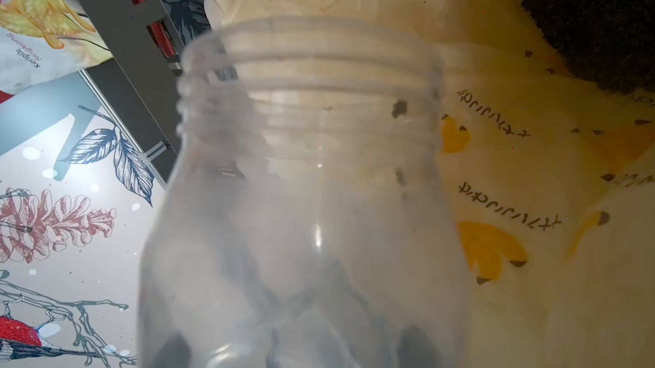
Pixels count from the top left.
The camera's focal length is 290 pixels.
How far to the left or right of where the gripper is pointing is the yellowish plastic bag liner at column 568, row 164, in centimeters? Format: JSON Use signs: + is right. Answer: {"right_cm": 21.4}
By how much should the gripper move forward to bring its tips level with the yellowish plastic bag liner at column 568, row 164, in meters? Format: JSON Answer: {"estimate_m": 0.138}
